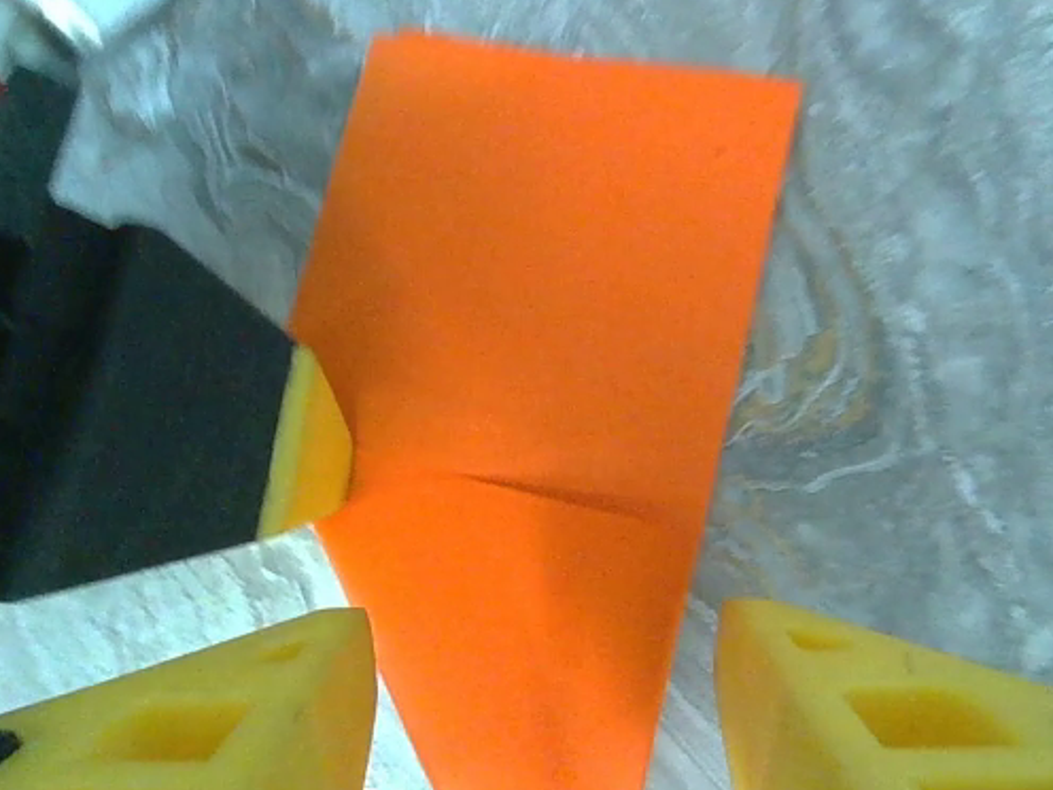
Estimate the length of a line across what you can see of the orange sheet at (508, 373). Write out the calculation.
Actual size ≈ 15.2 cm
Opposite edges: (422, 761), (578, 61)
Size in the image = √((578 − 422)² + (761 − 61)²) = 717 px
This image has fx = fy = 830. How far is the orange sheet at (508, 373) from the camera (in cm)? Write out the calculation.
Distance from the camera = focal length × actual size / size in the image = 830 × 15.2 / 717 = 17.6 cm
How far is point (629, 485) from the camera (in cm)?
16.9
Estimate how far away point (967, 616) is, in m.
0.156
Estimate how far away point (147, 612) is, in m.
0.182
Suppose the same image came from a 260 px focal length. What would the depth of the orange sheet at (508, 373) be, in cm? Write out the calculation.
Distance from the camera = focal length × actual size / size in the image = 260 × 15.2 / 717 = 5.5 cm
